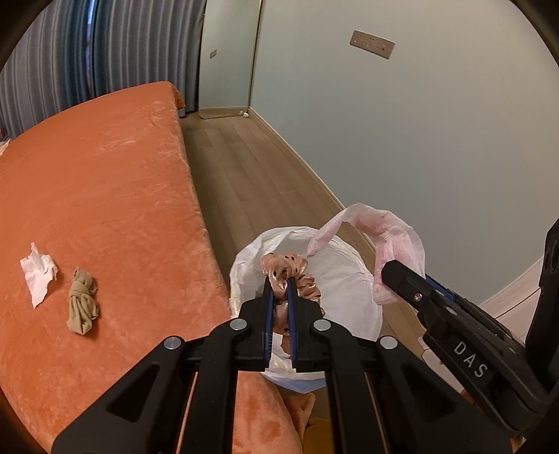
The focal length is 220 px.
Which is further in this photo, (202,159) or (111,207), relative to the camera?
(202,159)

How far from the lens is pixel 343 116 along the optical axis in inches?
38.71

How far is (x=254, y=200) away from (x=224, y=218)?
0.682 feet

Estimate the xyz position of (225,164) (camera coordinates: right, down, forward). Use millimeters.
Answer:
(-353, -403, 1316)

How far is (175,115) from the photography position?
722 mm

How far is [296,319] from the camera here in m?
0.084

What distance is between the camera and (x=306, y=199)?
1.256m

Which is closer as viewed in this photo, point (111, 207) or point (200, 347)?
point (200, 347)

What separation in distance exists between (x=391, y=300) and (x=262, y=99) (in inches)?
75.16

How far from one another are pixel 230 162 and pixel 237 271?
46.11 inches

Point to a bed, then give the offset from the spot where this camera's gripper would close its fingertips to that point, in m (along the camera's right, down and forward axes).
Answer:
(97, 181), offset (-0.476, -0.152, 0.270)

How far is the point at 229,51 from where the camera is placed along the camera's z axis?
137.9cm

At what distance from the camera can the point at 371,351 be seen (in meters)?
0.068

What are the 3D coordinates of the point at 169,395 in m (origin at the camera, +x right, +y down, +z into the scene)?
(-0.034, 0.051, 0.044)

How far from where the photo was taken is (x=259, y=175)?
1305 mm

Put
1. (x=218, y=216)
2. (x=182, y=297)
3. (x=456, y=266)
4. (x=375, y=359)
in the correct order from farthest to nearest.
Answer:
(x=218, y=216)
(x=456, y=266)
(x=182, y=297)
(x=375, y=359)

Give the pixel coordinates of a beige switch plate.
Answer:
[372,44]

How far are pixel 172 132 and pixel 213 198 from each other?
0.533 meters

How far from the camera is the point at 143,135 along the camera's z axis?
55.3 centimetres
